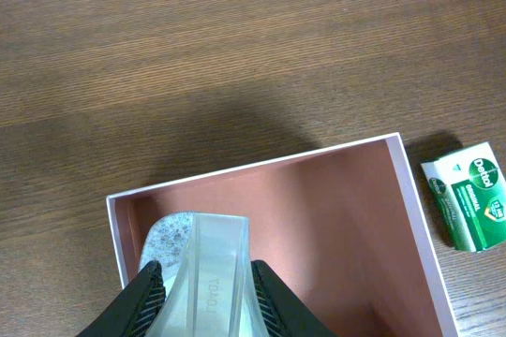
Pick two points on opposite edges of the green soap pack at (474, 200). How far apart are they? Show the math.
Real size ≈ 8.6 cm
Endpoints: (454, 152), (493, 244)
Size in the image = √((493 − 454)² + (244 − 152)²) = 100 px
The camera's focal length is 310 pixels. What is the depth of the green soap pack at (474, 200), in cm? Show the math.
Depth = focal length × real size / size in the image = 310 × 8.6 / 100 = 26.7 cm
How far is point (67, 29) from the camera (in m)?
0.28
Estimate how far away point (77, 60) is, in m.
0.28
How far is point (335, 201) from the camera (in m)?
0.28
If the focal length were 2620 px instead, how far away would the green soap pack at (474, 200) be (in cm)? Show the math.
Depth = focal length × real size / size in the image = 2620 × 8.6 / 100 = 225.3 cm
